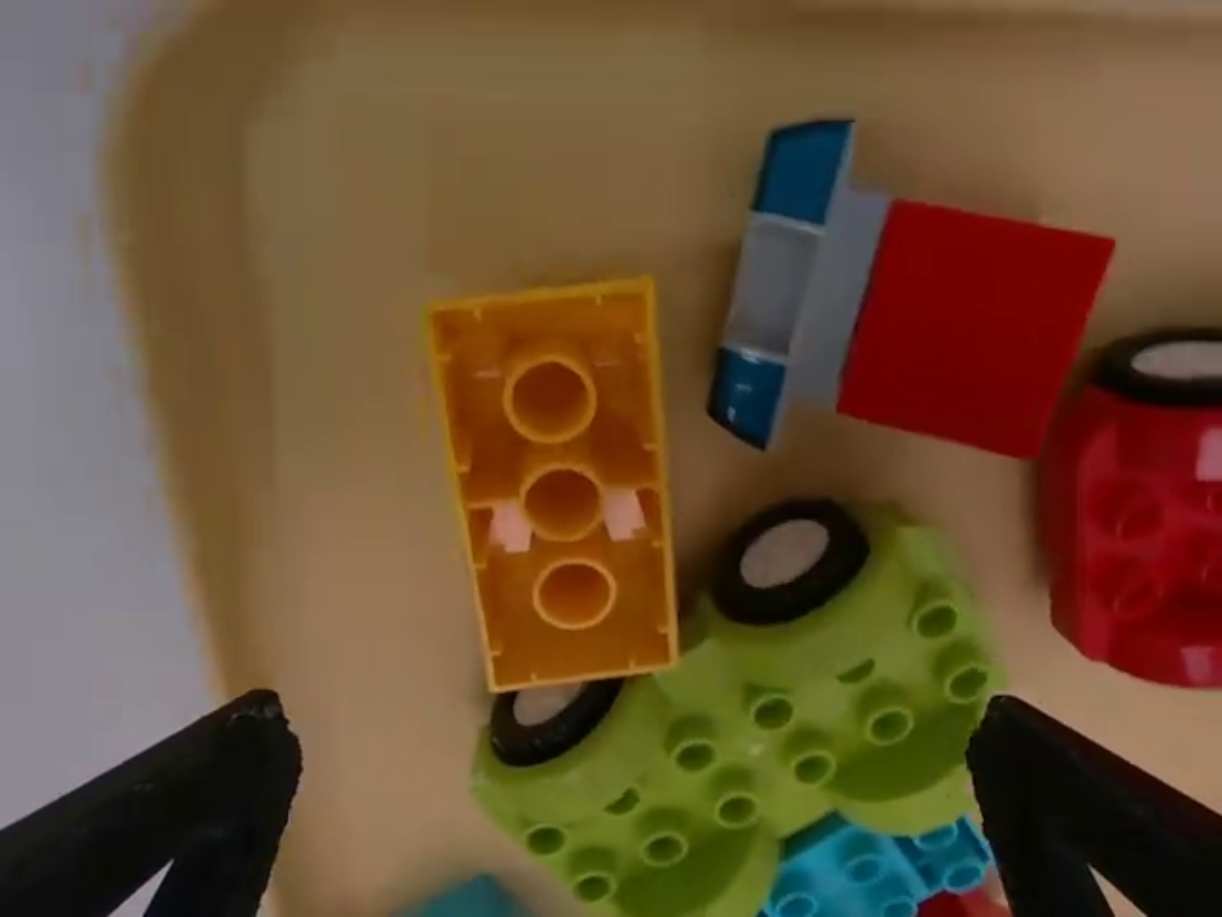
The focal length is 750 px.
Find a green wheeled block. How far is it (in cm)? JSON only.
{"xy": [745, 755], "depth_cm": 14.0}
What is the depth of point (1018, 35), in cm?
11.8
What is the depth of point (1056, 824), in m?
0.078
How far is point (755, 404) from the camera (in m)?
0.124
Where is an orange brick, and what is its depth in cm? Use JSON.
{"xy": [558, 449], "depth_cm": 11.6}
